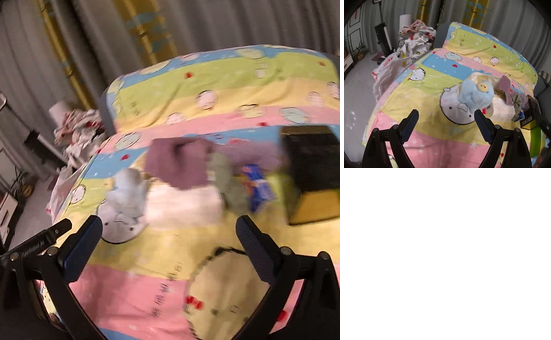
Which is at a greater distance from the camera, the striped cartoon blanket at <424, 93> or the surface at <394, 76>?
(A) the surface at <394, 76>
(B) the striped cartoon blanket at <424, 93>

A

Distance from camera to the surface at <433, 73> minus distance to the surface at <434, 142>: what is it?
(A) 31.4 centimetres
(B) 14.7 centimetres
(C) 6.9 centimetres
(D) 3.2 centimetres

B

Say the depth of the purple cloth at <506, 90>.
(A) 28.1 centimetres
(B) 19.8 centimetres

B

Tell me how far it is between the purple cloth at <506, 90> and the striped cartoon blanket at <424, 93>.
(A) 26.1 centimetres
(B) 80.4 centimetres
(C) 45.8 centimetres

A

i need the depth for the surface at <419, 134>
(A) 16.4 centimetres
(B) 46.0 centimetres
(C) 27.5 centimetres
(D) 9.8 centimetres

A

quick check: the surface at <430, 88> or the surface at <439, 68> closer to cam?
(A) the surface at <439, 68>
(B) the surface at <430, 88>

B

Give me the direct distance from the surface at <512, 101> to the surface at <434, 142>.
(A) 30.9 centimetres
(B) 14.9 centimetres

A

